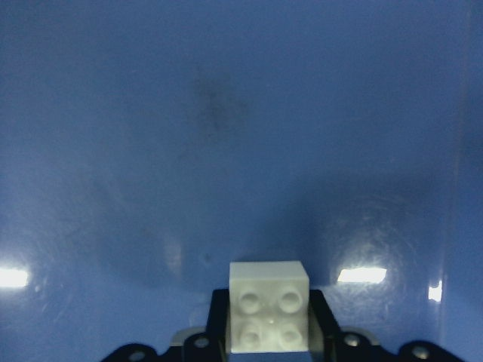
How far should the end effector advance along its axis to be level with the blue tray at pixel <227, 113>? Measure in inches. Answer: around 0.6 in
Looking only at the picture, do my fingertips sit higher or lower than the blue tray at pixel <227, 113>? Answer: lower
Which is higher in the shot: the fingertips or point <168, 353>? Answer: the fingertips
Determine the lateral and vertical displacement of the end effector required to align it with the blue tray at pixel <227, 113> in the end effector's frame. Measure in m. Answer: 0.020 m left / 0.089 m up
